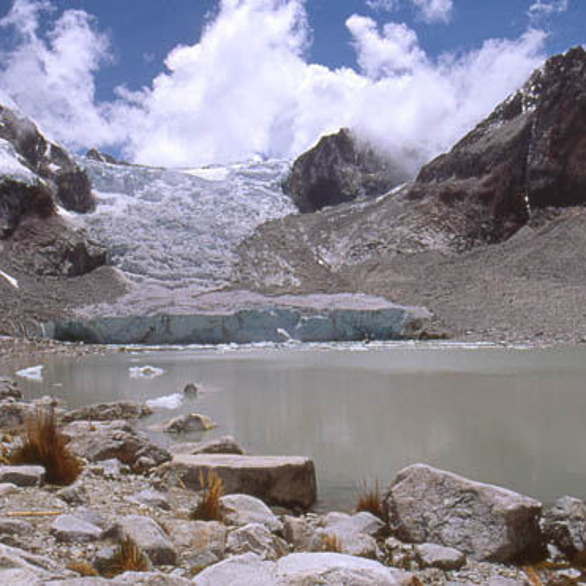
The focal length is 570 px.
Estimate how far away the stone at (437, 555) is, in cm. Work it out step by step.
Endpoints: (414, 553), (466, 561)
Physical size: about 32.9 cm
Size in the image = sqrt((466 - 414)^2 + (561 - 553)^2) = 53 px
Distance = focal length * physical size / size in the image = 570 * 32.9 / 53 = 353.8 cm
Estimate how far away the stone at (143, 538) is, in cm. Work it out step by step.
Endpoints: (112, 522), (177, 561)
Physical size: about 37.7 cm
Size in the image = sqrt((177 - 112)^2 + (561 - 522)^2) = 76 px
Distance = focal length * physical size / size in the image = 570 * 37.7 / 76 = 282.8 cm
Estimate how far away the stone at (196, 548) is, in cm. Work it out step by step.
Endpoints: (168, 531), (227, 532)
Physical size: about 32.7 cm
Size in the image = sqrt((227 - 168)^2 + (532 - 531)^2) = 59 px
Distance = focal length * physical size / size in the image = 570 * 32.7 / 59 = 315.9 cm
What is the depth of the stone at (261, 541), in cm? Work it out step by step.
Endpoints: (225, 540), (288, 546)
Physical size: about 35.3 cm
Size in the image = sqrt((288 - 225)^2 + (546 - 540)^2) = 63 px
Distance = focal length * physical size / size in the image = 570 * 35.3 / 63 = 319.4 cm
